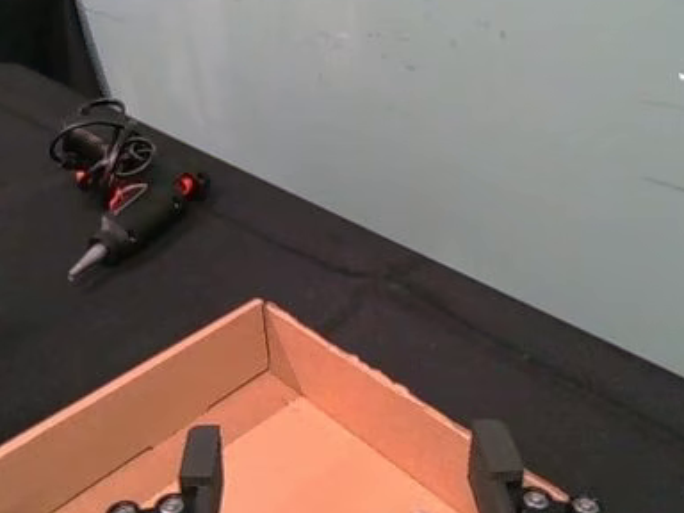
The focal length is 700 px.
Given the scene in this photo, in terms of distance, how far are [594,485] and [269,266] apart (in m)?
0.205

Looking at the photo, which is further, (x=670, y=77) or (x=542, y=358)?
(x=670, y=77)

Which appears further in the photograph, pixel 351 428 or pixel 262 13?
pixel 262 13

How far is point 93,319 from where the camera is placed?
1.218 feet

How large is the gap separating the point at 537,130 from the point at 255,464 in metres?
0.465

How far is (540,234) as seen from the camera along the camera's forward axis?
70.4 cm

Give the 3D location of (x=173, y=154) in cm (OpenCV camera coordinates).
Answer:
(-12.5, -7.6, 51.1)

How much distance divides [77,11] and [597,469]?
3.836 feet

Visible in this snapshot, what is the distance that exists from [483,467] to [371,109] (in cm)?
66.8

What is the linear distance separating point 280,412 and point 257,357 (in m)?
0.028

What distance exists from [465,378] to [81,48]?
1.097 metres

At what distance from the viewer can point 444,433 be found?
264 millimetres

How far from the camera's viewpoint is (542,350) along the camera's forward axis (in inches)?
13.85

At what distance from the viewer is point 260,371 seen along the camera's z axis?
0.333 meters

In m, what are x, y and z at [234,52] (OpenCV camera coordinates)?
(-0.147, -0.278, 0.930)

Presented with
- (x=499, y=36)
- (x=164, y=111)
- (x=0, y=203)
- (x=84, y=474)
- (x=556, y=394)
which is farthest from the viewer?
(x=164, y=111)

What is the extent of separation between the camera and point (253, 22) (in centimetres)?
87.1

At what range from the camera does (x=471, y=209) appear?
753 mm

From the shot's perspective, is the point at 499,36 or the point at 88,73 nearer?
the point at 499,36

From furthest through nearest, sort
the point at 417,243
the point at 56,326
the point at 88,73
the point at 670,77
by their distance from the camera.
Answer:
the point at 88,73, the point at 417,243, the point at 670,77, the point at 56,326

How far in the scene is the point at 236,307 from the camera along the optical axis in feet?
1.248

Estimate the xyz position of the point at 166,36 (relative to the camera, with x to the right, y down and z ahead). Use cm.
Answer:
(-26.6, -33.3, 102.6)

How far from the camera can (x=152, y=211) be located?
0.429 meters
